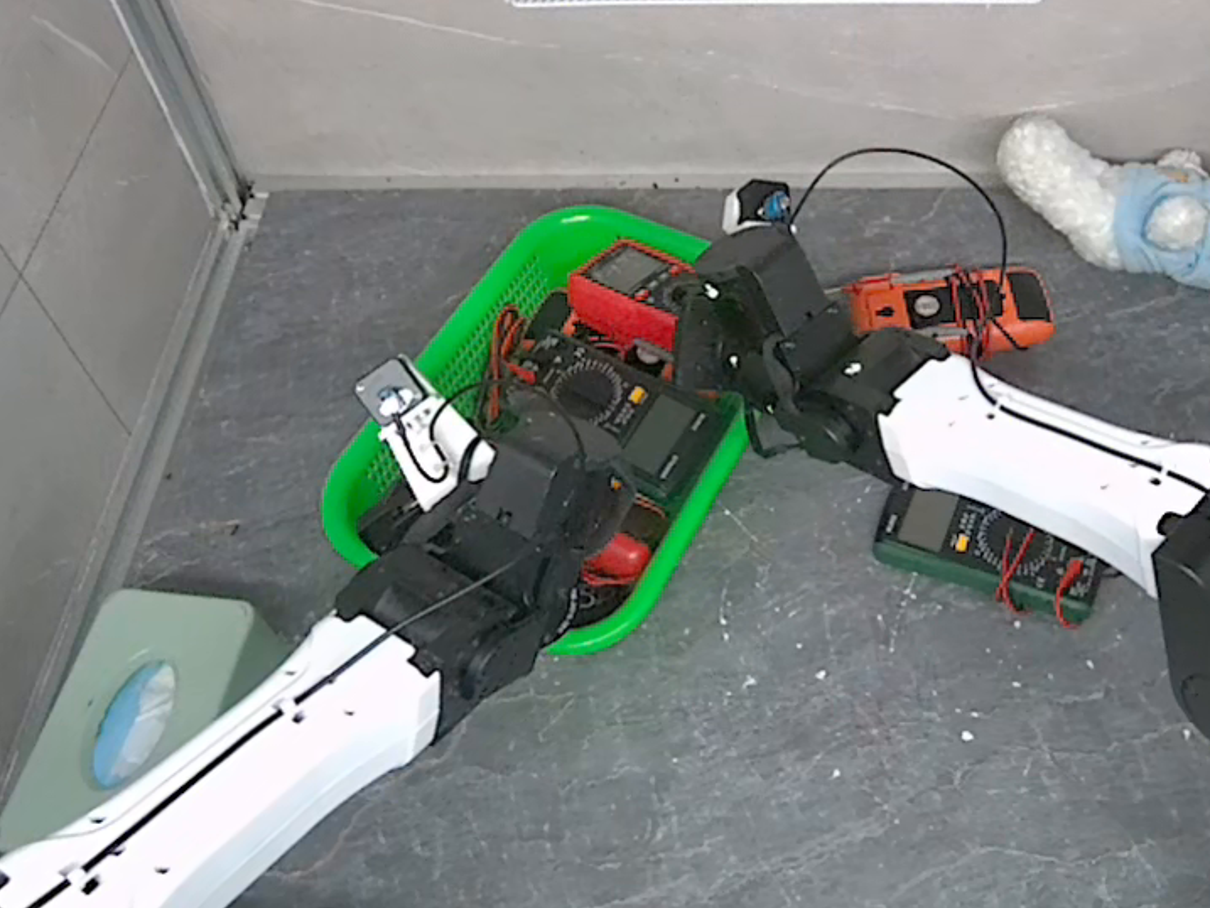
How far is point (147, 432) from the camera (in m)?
1.108
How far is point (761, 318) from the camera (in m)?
0.727
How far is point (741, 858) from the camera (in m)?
0.830
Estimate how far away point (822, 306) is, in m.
0.731
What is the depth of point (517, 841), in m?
0.838
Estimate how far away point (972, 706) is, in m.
0.897
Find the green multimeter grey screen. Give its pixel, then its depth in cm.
(632, 419), 95.7 cm
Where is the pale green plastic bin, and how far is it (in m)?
(154, 667), 0.839 m
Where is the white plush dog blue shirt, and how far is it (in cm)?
(1121, 215), 109.7 cm
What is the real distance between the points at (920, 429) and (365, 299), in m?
0.668
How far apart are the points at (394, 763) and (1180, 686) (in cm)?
36.3
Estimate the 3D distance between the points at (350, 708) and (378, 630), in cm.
4.3
